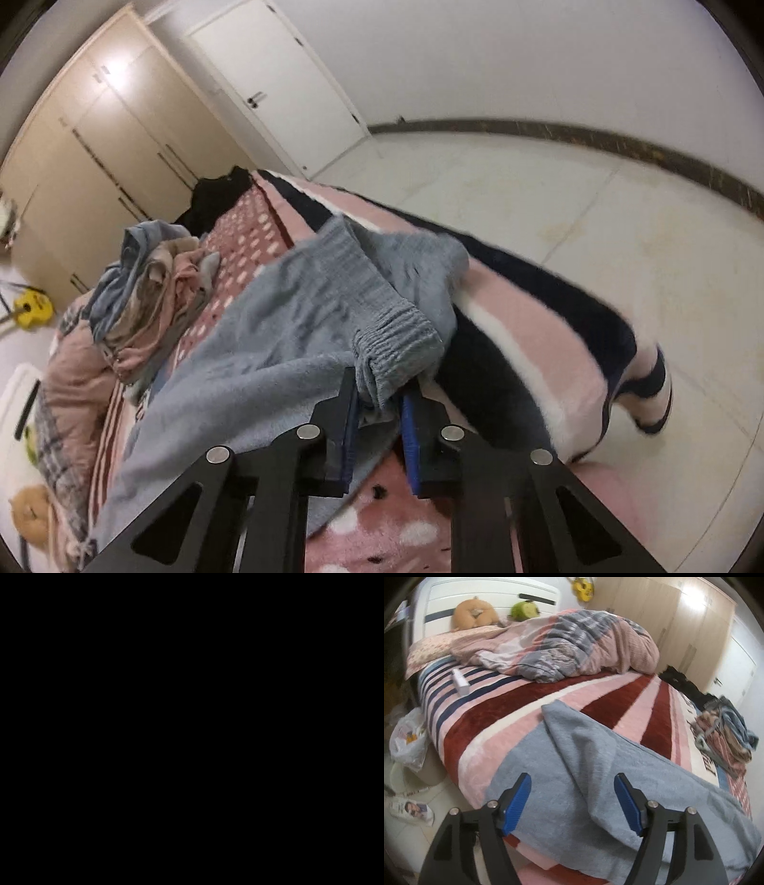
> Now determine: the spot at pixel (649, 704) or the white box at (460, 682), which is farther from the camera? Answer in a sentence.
That would be the spot at pixel (649, 704).
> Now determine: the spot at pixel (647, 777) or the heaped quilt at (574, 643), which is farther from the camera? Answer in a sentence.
That would be the heaped quilt at (574, 643).
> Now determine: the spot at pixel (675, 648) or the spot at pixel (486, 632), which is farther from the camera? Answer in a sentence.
That would be the spot at pixel (675, 648).
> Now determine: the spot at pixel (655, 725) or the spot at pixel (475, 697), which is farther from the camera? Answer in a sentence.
That would be the spot at pixel (655, 725).
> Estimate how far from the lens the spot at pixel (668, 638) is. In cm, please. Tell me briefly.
Around 127.6 cm.
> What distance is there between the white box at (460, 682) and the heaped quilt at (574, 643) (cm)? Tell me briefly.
Just about 33.8 cm.
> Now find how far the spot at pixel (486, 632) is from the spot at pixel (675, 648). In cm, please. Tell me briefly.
Just about 207.7 cm.
